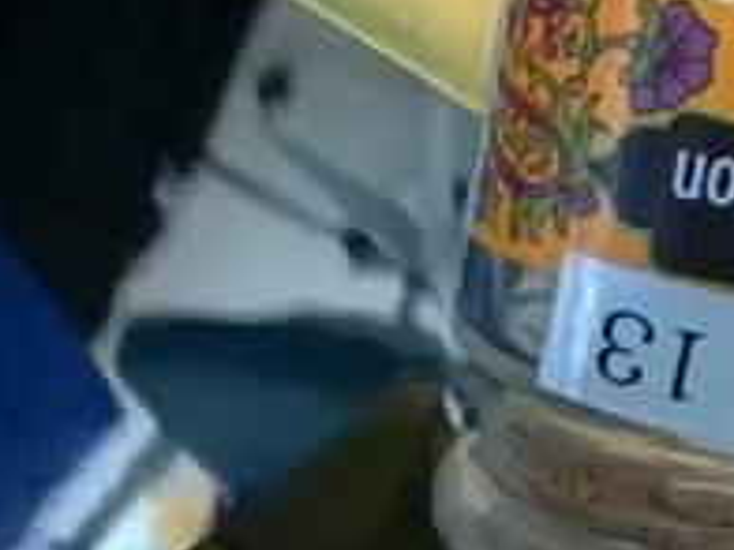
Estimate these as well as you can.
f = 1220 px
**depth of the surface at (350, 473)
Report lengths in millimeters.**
87 millimetres.

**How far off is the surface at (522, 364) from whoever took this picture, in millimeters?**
84 millimetres.

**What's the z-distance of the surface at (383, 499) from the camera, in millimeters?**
82 millimetres.

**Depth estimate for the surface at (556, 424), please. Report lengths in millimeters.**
82 millimetres.

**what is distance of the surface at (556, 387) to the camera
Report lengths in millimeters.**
82 millimetres.

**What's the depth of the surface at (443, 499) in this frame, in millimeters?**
86 millimetres.

